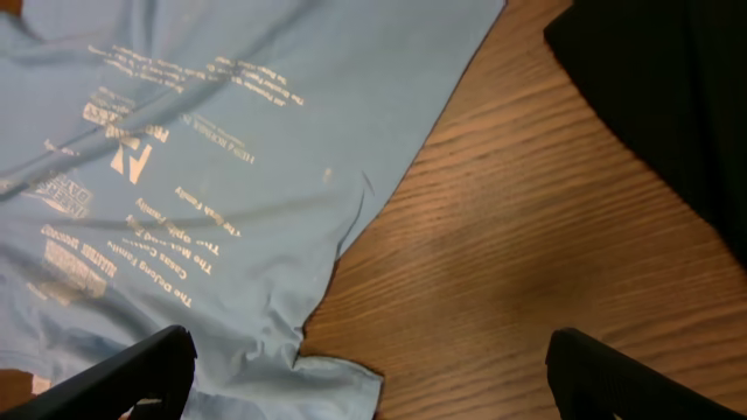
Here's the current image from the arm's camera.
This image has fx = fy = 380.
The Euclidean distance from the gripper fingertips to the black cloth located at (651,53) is 9.8 inches.
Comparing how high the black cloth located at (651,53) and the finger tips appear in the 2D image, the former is higher.
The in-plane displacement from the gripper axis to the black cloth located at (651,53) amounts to 6.6 inches right and 2.5 inches up.
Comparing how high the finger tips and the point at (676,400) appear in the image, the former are higher.
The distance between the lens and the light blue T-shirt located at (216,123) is 13.0 inches.
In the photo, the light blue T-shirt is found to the left of the gripper.
